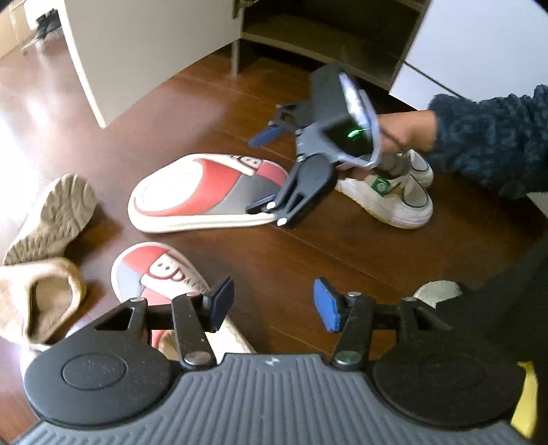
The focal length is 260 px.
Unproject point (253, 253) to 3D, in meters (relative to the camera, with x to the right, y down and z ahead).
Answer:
(-0.038, 0.042, 0.399)

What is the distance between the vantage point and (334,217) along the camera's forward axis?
0.43 m

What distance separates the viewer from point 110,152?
448 mm

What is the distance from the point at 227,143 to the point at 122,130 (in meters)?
0.26

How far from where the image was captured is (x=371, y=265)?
0.40 metres

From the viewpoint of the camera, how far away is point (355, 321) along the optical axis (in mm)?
81

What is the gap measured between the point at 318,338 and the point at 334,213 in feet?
0.69

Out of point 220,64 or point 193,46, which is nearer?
point 193,46

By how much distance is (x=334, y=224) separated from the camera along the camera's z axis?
0.43 meters

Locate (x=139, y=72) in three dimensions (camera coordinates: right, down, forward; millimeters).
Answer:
(-220, -244, 308)

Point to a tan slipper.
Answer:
(38, 301)

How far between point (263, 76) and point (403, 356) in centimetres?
71.3

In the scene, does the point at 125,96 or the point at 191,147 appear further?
the point at 191,147

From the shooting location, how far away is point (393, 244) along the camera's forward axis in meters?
0.42

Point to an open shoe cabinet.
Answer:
[325, 38]

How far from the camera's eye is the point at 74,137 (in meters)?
0.46

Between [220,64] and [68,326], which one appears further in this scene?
[220,64]

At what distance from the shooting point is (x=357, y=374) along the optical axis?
5.4 cm

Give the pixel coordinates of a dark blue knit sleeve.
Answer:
(497, 137)

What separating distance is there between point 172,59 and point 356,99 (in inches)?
13.95
